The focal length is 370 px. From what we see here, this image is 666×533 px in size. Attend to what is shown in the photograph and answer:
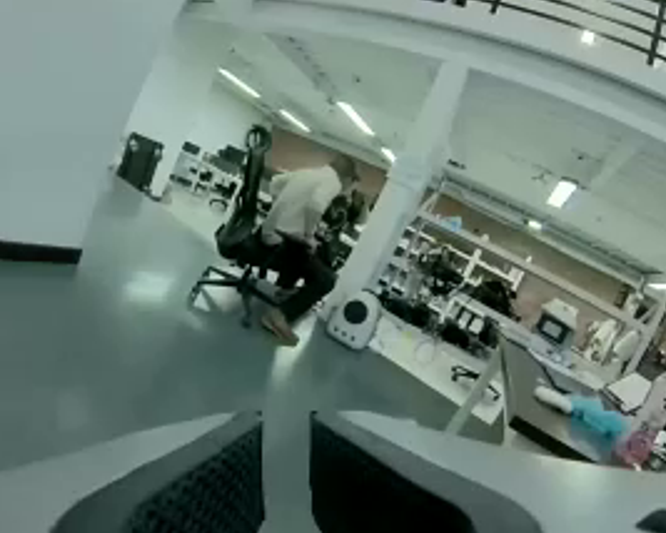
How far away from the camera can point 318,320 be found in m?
3.44

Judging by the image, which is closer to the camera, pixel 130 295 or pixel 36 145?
pixel 36 145

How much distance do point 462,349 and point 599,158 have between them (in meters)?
2.67

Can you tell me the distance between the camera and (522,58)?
291.9cm

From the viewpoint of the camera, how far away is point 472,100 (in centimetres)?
369.8

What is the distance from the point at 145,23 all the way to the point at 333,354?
8.187 ft

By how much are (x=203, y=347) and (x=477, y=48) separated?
3319 millimetres

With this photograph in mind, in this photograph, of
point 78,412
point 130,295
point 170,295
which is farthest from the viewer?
point 170,295

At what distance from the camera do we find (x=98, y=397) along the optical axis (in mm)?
1175

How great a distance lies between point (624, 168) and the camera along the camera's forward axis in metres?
3.69

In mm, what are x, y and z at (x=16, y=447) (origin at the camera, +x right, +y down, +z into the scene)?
(-860, 536, 792)

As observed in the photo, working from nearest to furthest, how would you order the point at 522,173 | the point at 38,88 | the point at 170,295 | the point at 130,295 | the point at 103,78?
the point at 38,88, the point at 103,78, the point at 130,295, the point at 170,295, the point at 522,173

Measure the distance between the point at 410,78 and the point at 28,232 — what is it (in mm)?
3991

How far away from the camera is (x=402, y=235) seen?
3.52 metres

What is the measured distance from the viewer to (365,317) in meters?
3.00

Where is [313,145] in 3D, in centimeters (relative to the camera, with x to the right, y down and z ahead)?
(-27.7, -181.7, 546.0)

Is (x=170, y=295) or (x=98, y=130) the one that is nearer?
(x=98, y=130)

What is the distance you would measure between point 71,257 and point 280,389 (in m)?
1.44

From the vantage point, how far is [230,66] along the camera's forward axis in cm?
513.6

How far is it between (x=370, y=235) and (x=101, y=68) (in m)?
2.37

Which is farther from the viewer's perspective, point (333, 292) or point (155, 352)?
point (333, 292)

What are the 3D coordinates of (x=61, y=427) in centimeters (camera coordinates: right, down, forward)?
(-82.5, 52.6, 95.7)

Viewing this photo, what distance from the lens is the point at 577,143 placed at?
142.55 inches
